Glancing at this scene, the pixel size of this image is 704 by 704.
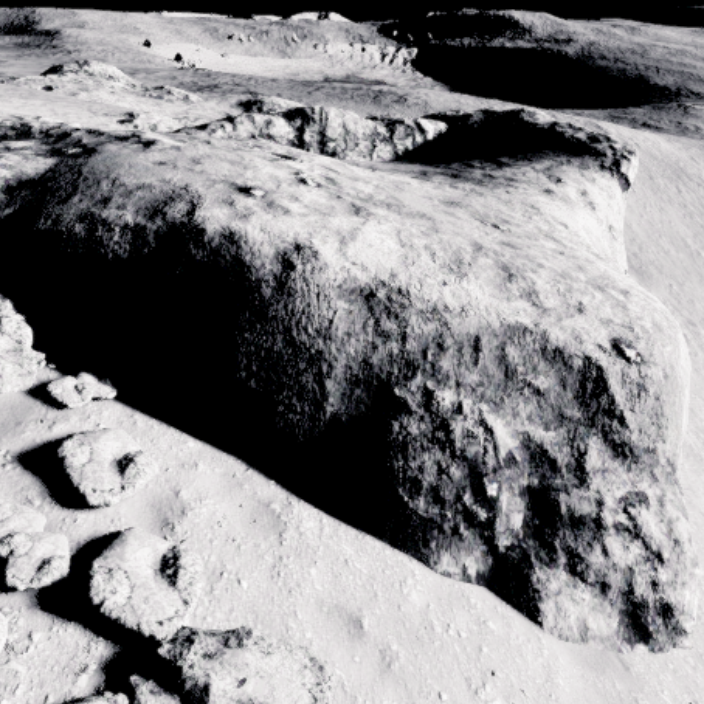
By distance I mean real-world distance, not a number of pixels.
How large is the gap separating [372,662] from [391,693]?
0.91ft

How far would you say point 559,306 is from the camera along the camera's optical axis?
744 centimetres

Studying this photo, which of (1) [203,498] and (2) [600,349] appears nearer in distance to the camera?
(1) [203,498]

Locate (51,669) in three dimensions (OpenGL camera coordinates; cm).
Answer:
(-218, -228, -348)

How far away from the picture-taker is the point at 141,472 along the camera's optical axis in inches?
196

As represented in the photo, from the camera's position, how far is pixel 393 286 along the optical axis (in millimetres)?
6707

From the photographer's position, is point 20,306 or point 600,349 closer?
point 20,306

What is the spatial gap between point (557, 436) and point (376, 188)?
6.04 m

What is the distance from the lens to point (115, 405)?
19.5 ft

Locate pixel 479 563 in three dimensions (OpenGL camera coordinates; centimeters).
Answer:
(148, -249, -609)

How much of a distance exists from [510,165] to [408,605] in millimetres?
16586

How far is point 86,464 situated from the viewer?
4.82 metres

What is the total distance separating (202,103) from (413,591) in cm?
3625

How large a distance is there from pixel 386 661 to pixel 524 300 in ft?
16.3

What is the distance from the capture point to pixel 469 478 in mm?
6155

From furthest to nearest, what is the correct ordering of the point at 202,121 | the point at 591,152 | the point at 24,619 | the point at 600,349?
the point at 202,121
the point at 591,152
the point at 600,349
the point at 24,619

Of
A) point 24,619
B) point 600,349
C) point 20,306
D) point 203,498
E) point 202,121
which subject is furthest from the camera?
point 202,121

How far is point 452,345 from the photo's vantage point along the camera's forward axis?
664cm

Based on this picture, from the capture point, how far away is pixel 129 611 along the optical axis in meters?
3.86

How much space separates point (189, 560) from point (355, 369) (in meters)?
2.96

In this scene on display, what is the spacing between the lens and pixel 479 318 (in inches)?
269

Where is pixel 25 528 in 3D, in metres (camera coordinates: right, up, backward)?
(-2.82, -1.51, -4.10)

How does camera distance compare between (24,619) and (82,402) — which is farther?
(82,402)
